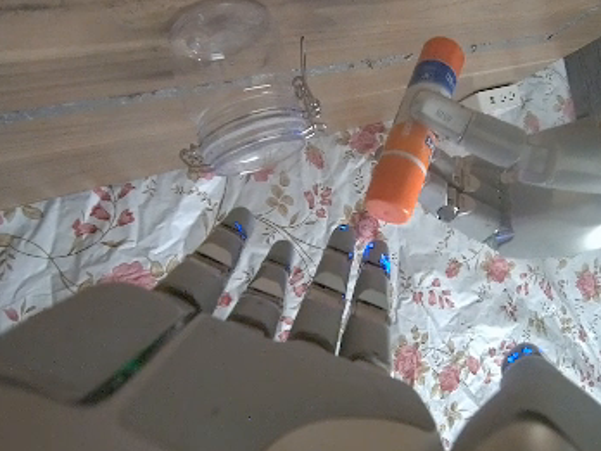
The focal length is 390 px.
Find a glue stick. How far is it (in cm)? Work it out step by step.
Pixel: (398, 178)
Endpoints: (384, 220), (444, 38)
Size in the image = sqrt((444 - 384)**2 + (220 - 38)**2) = 192 px
Real size ~ 10.5 cm
Distance from the camera = focal length * real size / size in the image = 390 * 10.5 / 192 = 21.3 cm
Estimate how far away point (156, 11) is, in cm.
23.1
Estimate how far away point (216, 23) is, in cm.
25.9
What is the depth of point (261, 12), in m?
0.269
